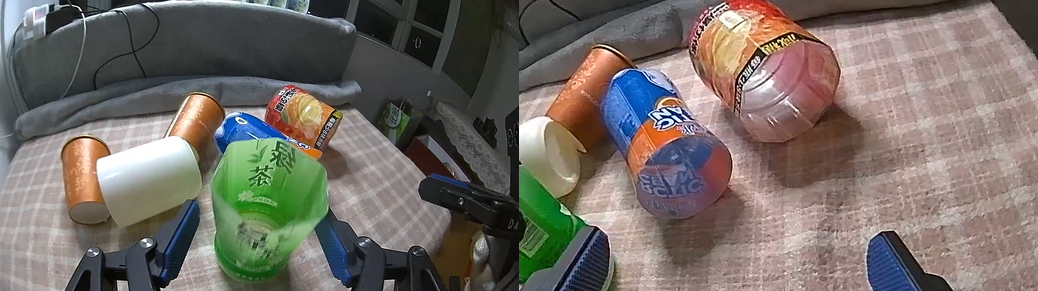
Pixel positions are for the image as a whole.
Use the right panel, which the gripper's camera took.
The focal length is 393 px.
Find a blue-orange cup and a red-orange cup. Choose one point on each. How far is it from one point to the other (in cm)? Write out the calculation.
Blue-orange cup: pixel (669, 149), depth ≈ 22.6 cm
Red-orange cup: pixel (765, 67), depth ≈ 23.6 cm
Gap across the image ≈ 7.5 cm
Depth gap = 23.6 - 22.6 = 1.0 cm
Distance = √(gap across the image² + depth gap²) = √(7.5² + 1.0²) = 7.6 cm
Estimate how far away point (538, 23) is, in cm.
48.3
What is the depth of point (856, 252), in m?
0.204
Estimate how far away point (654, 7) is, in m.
0.422
